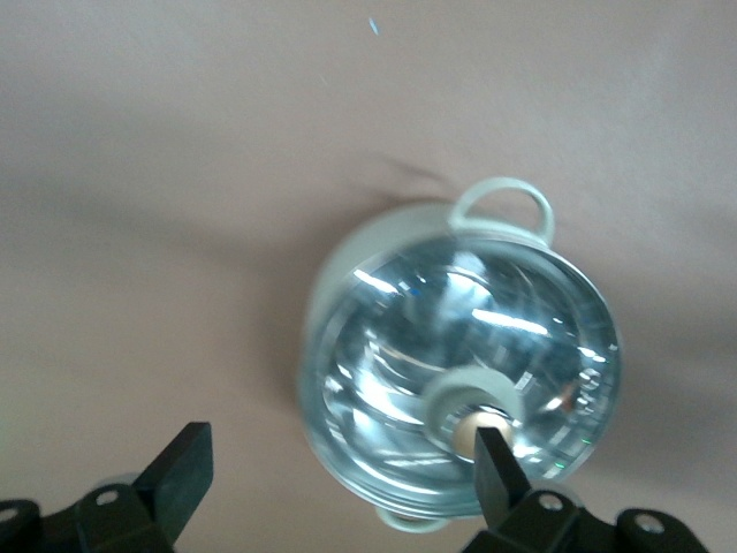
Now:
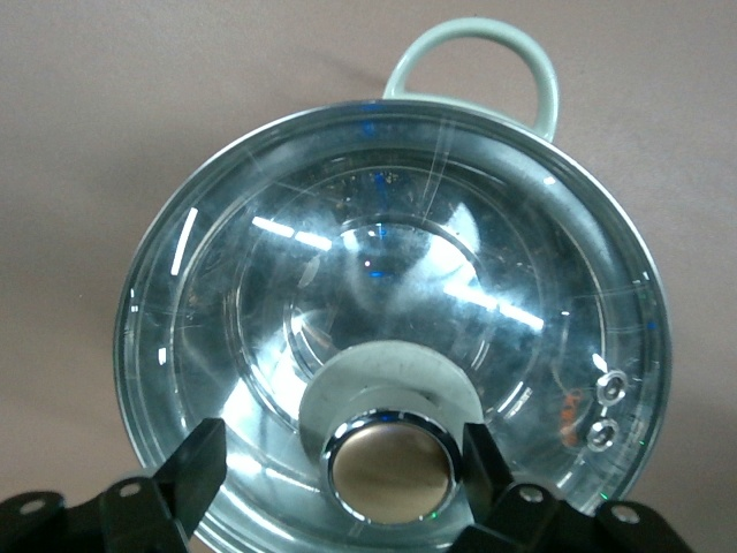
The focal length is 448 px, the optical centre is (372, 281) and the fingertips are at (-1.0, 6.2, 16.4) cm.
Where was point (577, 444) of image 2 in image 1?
[569, 410]
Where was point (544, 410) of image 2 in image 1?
[546, 392]
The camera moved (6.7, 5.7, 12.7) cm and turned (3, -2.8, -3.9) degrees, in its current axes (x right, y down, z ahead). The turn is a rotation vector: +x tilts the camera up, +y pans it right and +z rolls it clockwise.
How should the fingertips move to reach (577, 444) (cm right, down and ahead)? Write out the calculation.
Same point in image 1: (569, 410)
Lens distortion: small
With the camera's turn undone = (569, 410) rotated by (-3, 2.8, 3.9) degrees = (589, 454)
Parallax in x = 589 − 577 = 12 px
Pixels from centre = 589 − 372 = 217 px
Depth = (focal length × move right − pixels from centre × move ahead) ÷ parallax = (448 × 6.7 − 217 × 12.7) ÷ 12 = (3001.6 − 2755.9) ÷ 12 = 245.7 ÷ 12 = 20.5 cm
Right of the camera ≈ 9.5 cm
Down from the camera ≈ 7.5 cm
From the fingertips = (right, down, depth) − fingertips = (9.5, 7.5, 20.5) − (-1.0, 6.2, 16.4) = (10.5, 1.3, 4.1) cm
Between the fingers? no
